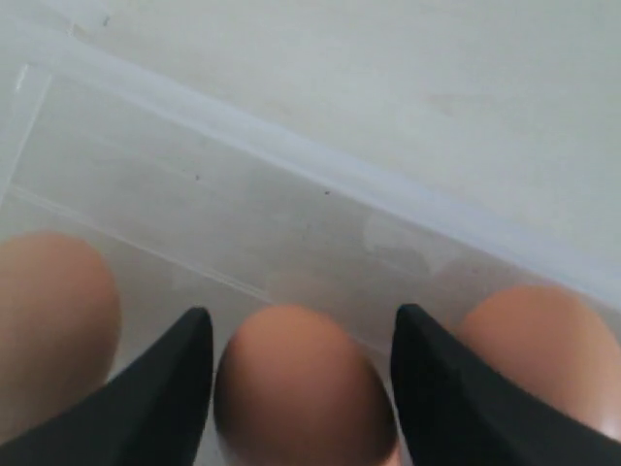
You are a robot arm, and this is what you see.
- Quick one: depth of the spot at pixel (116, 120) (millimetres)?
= 151
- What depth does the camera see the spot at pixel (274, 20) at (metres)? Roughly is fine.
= 0.15
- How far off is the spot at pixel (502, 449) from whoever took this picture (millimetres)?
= 64
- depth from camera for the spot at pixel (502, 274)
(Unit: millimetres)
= 145
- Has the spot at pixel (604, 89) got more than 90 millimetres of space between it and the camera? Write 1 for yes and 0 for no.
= 1
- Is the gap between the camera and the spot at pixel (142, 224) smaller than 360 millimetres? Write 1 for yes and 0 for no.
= 1
